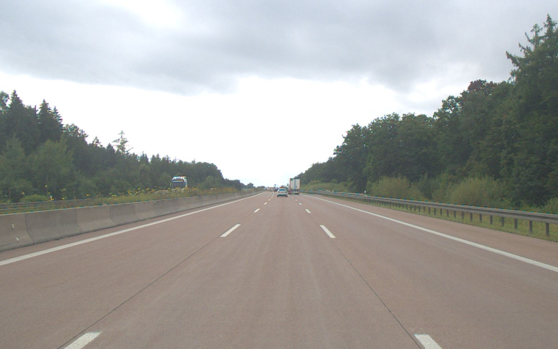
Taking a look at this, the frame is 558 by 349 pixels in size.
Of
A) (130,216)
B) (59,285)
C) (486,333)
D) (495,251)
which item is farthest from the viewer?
(130,216)

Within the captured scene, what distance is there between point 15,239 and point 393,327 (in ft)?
36.3

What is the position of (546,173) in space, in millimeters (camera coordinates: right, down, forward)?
(28903, -159, 60173)

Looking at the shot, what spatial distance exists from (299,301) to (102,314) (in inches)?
99.2

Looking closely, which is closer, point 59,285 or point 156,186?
point 59,285

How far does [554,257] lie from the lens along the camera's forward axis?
41.8 ft

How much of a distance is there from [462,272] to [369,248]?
4290 mm

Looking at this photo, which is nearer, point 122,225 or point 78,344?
point 78,344

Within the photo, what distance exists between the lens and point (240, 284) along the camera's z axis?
8958 mm

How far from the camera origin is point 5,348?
553 cm

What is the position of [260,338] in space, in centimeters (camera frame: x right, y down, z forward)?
(-19, 160, 579)

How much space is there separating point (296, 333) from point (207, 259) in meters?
6.40

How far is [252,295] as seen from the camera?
8.07 m

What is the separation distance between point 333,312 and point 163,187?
28410mm

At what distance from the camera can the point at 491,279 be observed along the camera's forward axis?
963cm

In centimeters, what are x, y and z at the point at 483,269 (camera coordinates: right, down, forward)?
(396, 175, 1080)

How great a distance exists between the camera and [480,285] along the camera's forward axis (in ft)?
29.2

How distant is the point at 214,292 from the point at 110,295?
4.82 ft

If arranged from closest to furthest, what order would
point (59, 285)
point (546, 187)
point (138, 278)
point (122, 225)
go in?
1. point (59, 285)
2. point (138, 278)
3. point (122, 225)
4. point (546, 187)

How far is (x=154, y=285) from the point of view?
29.1 feet

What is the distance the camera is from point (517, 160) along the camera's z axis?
2542 inches

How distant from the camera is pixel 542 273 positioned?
33.5ft

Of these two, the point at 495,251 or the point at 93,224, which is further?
the point at 93,224
